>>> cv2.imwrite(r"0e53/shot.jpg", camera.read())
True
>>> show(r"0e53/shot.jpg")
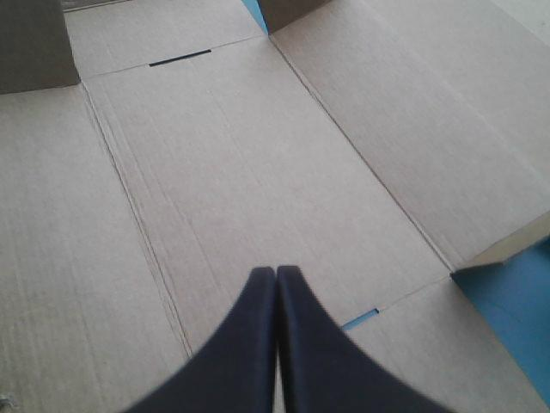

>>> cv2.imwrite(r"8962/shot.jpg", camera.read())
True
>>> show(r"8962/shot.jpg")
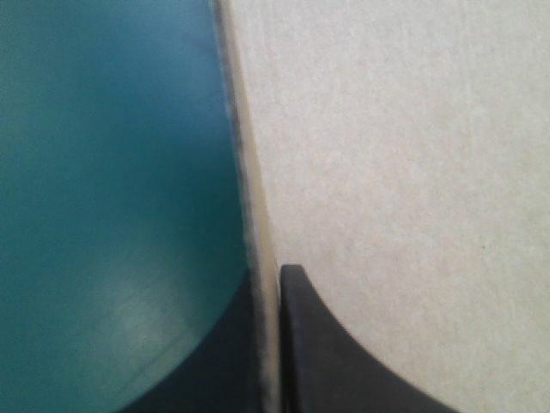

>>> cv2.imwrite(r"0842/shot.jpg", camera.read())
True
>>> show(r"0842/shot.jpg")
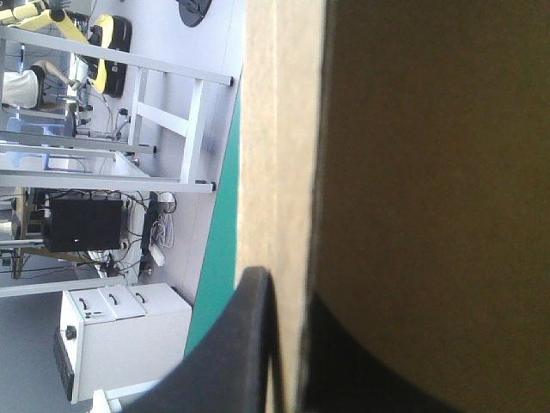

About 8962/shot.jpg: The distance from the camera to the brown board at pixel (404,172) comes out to 194 millimetres.
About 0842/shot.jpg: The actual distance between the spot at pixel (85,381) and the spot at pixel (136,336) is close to 248 millimetres.
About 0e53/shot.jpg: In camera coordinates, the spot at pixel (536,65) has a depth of 408 millimetres.
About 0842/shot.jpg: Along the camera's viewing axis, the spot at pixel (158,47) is 2603 millimetres out.
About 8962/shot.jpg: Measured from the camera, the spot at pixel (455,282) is 197 millimetres away.
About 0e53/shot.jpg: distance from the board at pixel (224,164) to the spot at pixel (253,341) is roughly 249 millimetres
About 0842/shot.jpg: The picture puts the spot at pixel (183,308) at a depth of 1985 millimetres.
